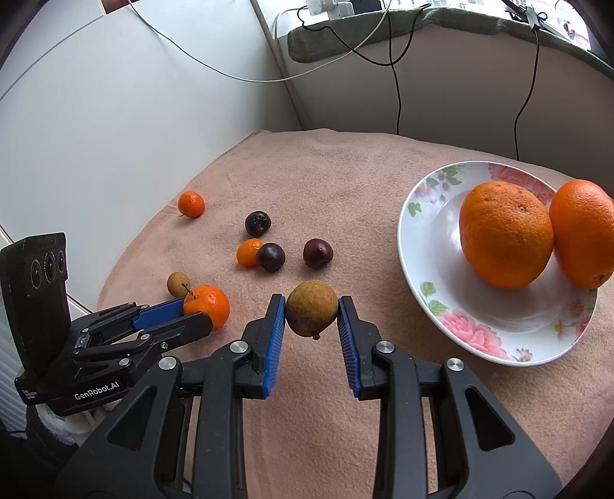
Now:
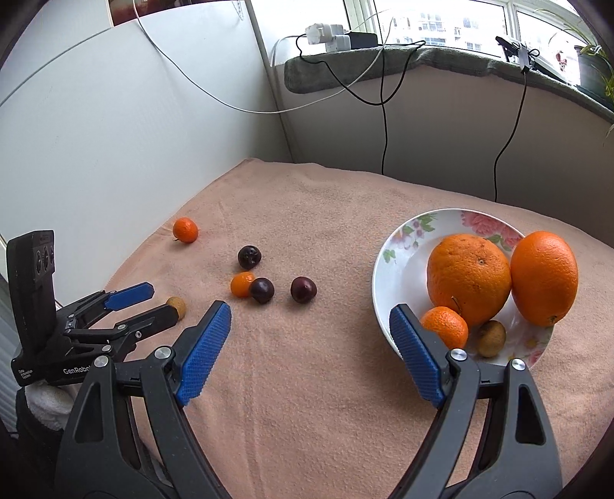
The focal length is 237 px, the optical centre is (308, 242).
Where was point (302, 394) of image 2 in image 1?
[317, 376]
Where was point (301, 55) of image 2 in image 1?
[304, 24]
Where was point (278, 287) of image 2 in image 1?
[289, 254]
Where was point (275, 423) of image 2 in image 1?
[286, 411]
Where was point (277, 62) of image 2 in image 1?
[280, 34]
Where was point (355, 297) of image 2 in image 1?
[377, 260]
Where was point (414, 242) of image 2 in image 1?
[440, 196]
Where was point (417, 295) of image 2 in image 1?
[450, 253]
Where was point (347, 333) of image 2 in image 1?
[370, 302]
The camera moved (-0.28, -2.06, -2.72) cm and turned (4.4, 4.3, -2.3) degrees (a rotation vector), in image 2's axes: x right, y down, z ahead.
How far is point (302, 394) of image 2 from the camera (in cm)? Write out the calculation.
In image 1: (317, 376)
Lens distortion: too large to triangulate
Depth ≈ 15.4 cm
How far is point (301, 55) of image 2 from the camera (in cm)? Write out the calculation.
In image 1: (304, 24)
Lens distortion: too large to triangulate
Depth ≈ 40.4 cm
